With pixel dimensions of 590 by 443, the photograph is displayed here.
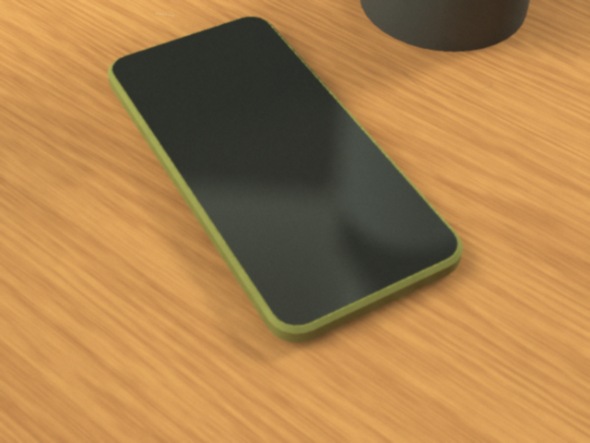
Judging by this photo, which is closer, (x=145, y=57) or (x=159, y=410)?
(x=159, y=410)

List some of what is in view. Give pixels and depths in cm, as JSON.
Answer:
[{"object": "phone", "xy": [283, 177], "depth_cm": 32.8}]

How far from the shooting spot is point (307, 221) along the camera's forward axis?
314 millimetres

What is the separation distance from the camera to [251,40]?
1.243ft

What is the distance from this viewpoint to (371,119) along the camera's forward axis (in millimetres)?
361

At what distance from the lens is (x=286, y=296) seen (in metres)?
0.293

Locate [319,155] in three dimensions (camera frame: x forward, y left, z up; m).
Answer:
(0.335, -0.009, 0.024)

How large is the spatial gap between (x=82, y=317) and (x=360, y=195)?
0.343 ft

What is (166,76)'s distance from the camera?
363mm

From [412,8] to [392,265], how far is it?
0.422 feet

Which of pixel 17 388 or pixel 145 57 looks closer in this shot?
pixel 17 388

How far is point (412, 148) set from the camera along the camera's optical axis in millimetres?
351

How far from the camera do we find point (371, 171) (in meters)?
0.331

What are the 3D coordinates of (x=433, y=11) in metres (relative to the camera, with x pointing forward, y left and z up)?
(0.375, -0.057, 0.086)

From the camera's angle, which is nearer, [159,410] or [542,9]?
[159,410]

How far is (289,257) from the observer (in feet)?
0.997

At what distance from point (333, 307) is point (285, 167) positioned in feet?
0.210

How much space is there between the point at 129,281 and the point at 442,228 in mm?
108
